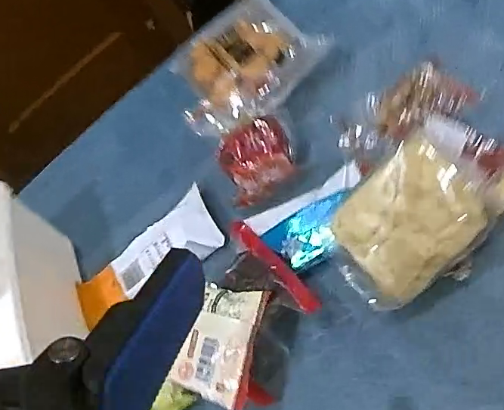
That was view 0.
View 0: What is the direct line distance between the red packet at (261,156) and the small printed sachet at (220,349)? Roughly 119 mm
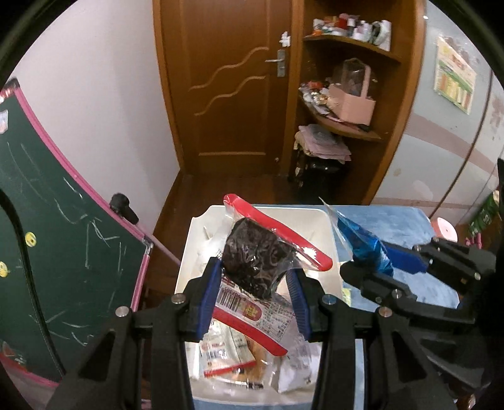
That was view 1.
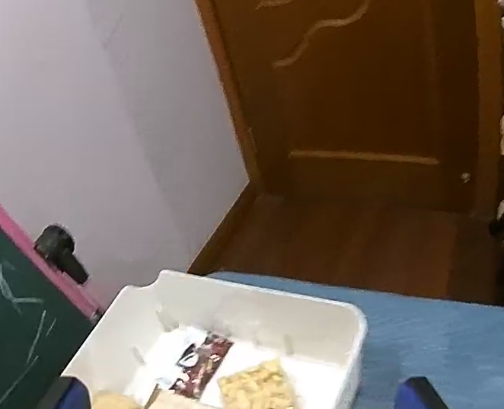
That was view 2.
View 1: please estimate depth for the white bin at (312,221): Roughly 361 mm
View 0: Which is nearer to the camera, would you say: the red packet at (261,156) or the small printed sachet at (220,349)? The small printed sachet
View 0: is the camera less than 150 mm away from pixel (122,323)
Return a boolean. True
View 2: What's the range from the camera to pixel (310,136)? Roughly 1617 mm
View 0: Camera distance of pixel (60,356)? Roughly 82 mm
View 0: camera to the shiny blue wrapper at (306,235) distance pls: Roughly 271 mm
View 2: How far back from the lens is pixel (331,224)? Roughly 1636 mm
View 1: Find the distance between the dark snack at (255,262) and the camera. Roughly 105 mm
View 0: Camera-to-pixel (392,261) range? Roughly 225 mm
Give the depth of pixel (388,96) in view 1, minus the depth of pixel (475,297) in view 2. -666 mm
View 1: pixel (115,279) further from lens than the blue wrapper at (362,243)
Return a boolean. True
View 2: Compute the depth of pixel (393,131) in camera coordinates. Roughly 1463 mm
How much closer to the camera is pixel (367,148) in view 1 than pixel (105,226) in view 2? 331 mm
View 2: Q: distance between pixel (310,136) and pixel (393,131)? Roughly 300 mm
